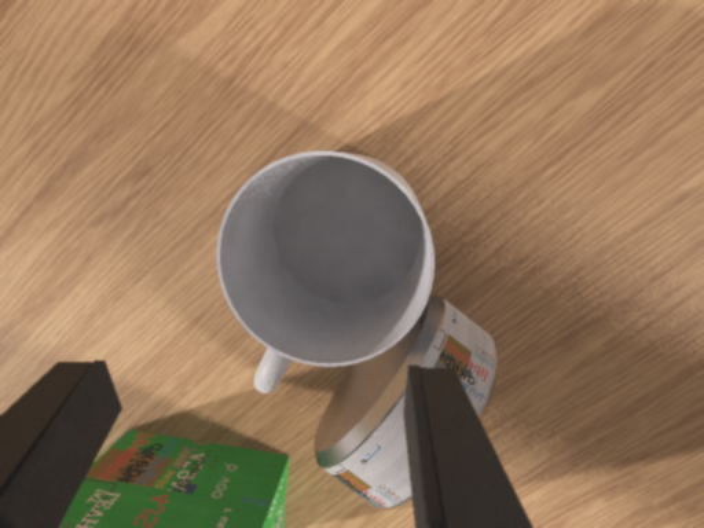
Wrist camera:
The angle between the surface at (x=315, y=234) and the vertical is 90°.
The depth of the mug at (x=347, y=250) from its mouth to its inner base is 70 mm.
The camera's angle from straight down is 14°.
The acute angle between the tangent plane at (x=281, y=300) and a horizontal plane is 90°.
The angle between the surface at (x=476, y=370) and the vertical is 36°.
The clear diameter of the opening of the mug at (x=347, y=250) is 72 mm.
